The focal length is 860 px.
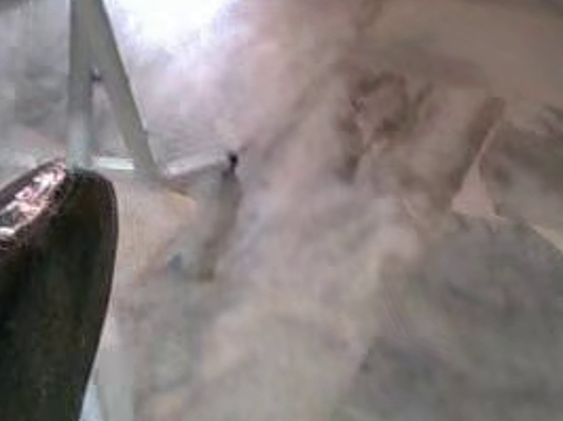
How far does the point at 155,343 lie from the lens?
1.01 m

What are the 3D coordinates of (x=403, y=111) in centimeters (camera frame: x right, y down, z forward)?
(19.3, -15.9, 134.4)

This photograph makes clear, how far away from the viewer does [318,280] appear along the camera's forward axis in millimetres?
1088

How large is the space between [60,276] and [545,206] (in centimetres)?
119.3

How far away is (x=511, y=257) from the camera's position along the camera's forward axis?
44.63 inches

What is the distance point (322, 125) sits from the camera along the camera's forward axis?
1308mm

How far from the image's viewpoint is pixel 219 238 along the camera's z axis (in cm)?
113.0

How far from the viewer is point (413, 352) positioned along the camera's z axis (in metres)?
1.02

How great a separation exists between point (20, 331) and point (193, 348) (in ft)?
3.10

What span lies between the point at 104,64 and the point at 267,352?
0.40 metres

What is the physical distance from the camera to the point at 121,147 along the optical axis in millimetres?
1248

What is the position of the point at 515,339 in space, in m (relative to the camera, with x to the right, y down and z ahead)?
(0.281, 0.153, 1.036)

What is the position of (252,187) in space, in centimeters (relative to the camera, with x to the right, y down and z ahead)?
(-4.0, -3.4, 120.3)

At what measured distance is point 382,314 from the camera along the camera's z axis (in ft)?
3.45

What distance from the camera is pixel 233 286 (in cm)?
107.3
